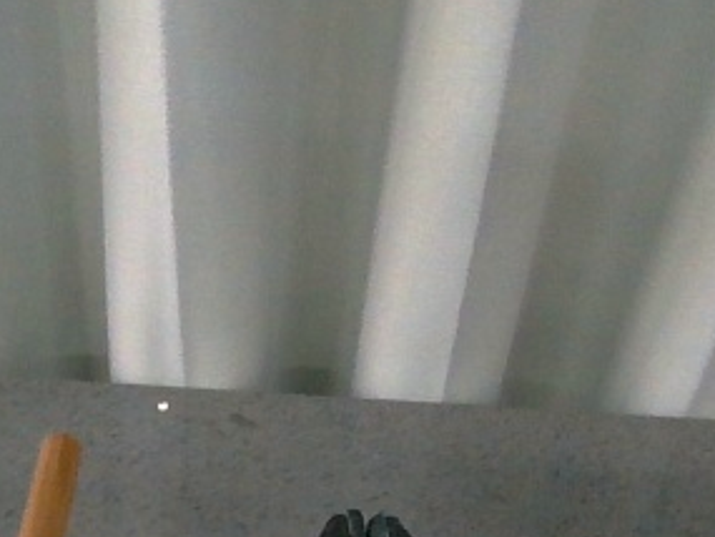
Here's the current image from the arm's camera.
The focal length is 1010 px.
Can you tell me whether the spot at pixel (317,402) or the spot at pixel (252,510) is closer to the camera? The spot at pixel (252,510).
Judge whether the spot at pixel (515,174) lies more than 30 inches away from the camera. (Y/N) N.
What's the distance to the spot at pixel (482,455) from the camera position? 21.8 inches.
